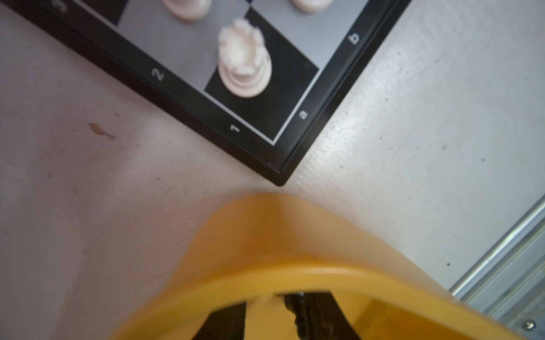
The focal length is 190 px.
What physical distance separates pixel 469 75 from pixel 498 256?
0.419ft

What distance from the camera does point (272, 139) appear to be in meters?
0.079

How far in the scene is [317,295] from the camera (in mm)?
71

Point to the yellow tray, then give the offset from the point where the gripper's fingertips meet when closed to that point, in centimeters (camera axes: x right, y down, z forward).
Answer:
(294, 271), offset (0.5, -3.2, -5.7)

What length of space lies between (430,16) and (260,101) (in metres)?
0.090

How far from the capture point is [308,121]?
7.9 cm

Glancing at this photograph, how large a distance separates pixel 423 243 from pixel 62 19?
0.201 m

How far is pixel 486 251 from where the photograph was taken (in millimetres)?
135

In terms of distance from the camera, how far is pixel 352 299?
0.418 ft

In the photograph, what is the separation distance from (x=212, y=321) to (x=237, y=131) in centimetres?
6.3

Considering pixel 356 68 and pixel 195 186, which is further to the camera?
pixel 195 186

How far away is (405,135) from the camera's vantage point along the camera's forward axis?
0.339 feet

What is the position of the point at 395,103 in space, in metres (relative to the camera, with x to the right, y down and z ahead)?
(0.063, -0.030, 0.098)

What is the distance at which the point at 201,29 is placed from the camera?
65mm

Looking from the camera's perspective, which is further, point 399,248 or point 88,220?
point 399,248

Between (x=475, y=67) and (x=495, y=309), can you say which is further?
(x=495, y=309)

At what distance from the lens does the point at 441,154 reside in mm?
109

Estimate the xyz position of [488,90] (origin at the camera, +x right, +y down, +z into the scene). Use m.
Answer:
(0.115, -0.039, 0.102)
